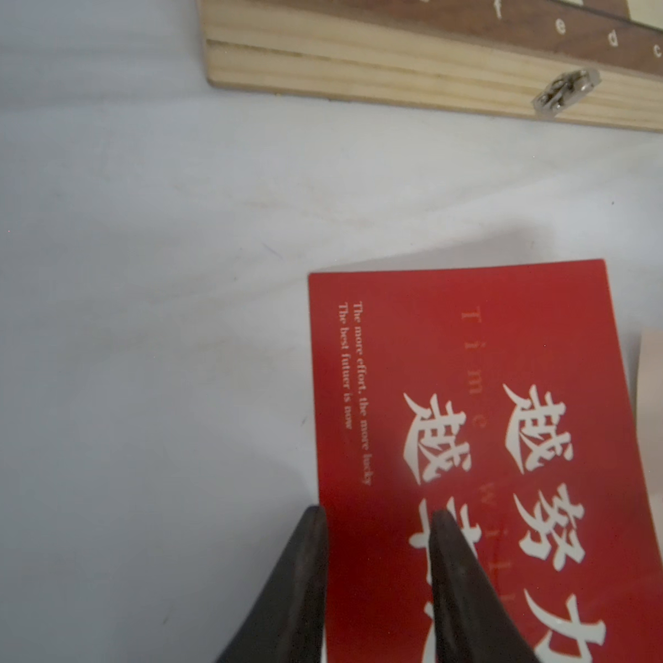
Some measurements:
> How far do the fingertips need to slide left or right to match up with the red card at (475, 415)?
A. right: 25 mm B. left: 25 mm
A.
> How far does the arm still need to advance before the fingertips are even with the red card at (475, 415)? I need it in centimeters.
2.2 cm
